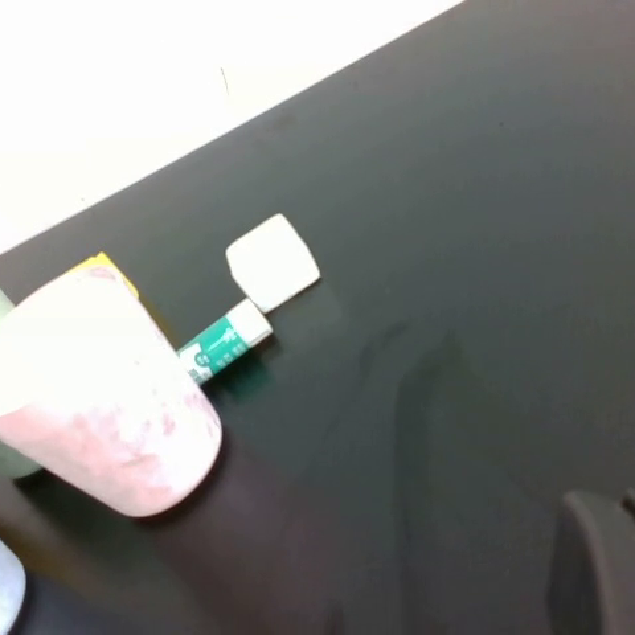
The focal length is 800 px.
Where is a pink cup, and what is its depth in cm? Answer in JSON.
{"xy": [78, 382], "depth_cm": 24.7}
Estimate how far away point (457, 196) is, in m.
0.33
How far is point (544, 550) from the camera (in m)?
0.21
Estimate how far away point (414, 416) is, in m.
0.26
